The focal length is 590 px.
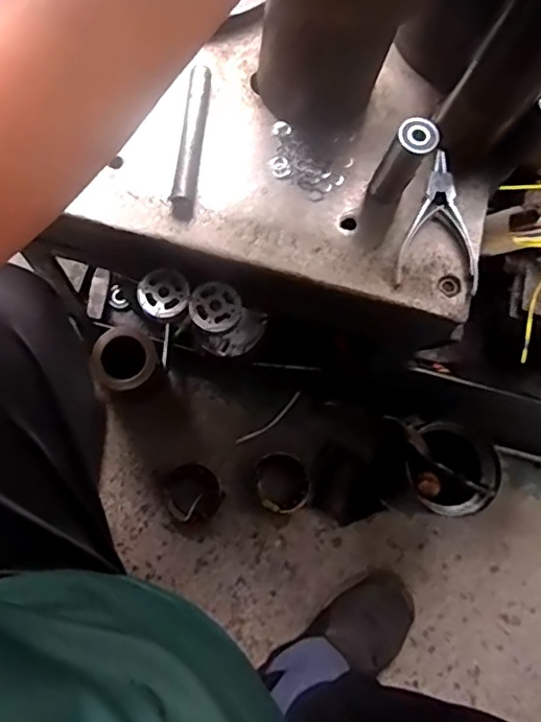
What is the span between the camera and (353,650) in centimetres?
85.9

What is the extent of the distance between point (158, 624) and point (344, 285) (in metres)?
0.304

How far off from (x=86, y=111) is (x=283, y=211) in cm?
29.0

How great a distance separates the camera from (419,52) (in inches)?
22.65

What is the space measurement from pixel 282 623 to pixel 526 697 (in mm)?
349

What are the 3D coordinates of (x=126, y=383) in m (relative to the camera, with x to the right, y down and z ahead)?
(-0.197, 0.030, 0.802)

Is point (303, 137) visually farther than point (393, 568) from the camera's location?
No

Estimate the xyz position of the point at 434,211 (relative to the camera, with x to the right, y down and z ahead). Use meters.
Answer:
(0.148, -0.137, 0.545)

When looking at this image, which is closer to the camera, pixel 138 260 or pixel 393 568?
pixel 138 260

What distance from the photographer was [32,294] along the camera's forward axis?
0.464 meters

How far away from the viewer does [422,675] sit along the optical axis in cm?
89.2

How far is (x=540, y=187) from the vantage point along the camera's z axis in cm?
68.0

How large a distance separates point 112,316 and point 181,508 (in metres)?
0.314

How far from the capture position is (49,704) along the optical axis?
0.950ft

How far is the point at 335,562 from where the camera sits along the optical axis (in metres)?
0.918

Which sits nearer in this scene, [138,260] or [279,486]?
[138,260]

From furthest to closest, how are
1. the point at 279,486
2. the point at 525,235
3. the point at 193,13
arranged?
the point at 279,486
the point at 525,235
the point at 193,13

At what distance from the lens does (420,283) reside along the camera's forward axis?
53.7 cm

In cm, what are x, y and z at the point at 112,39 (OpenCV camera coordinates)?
(-7.5, -15.3, 26.3)

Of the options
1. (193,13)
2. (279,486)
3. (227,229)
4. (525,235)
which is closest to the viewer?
(193,13)

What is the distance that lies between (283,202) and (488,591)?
686 mm

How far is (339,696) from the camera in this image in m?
0.722

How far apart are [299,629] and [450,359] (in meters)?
0.442
